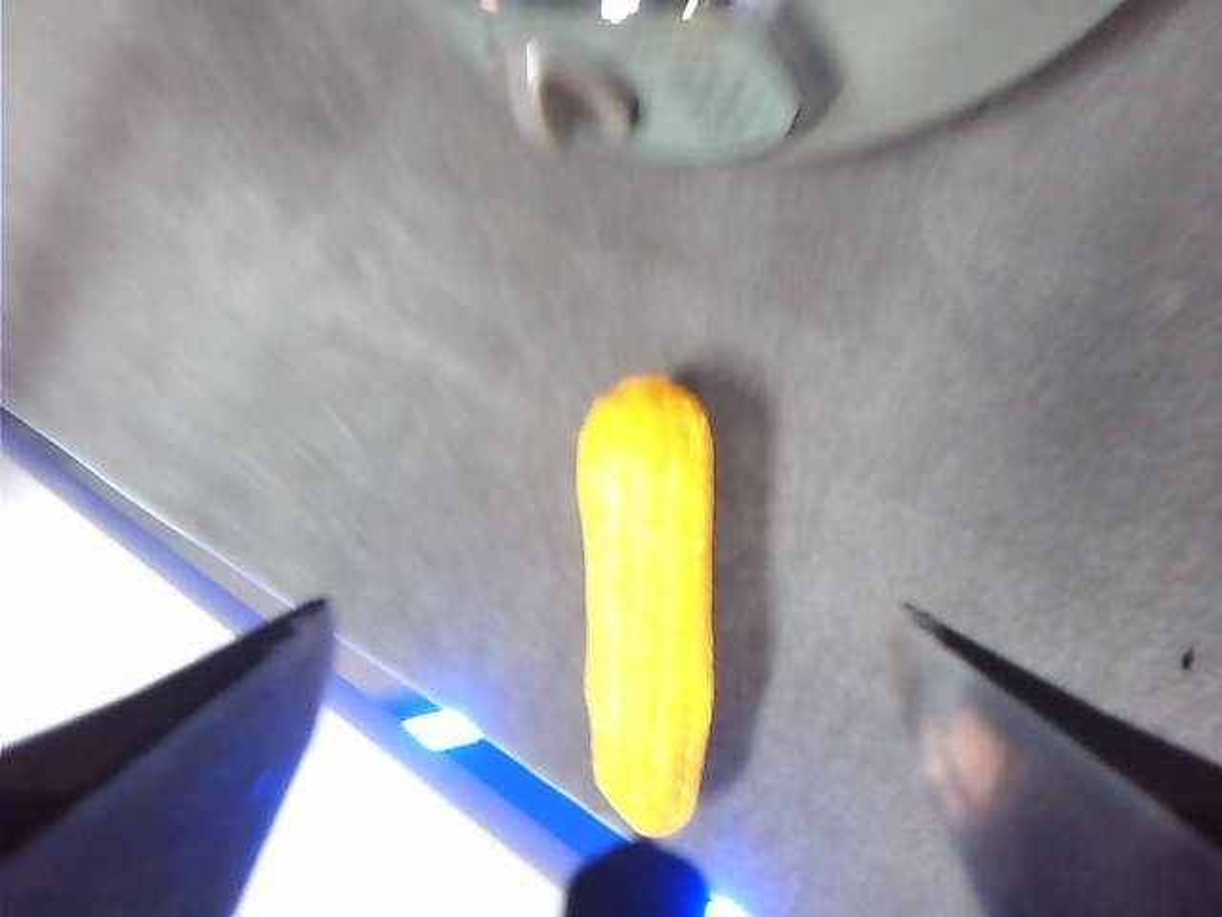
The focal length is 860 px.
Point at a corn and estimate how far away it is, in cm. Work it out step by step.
Pixel: (646, 440)
Opposite edges: (645, 375), (645, 833)
Apparent size = 833 - 375 = 458 px
Real size ~ 13.8 cm
Depth = focal length * real size / apparent size = 860 * 13.8 / 458 = 25.9 cm
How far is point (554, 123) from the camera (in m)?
0.22
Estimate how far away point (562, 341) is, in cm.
30.6
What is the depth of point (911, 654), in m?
0.11
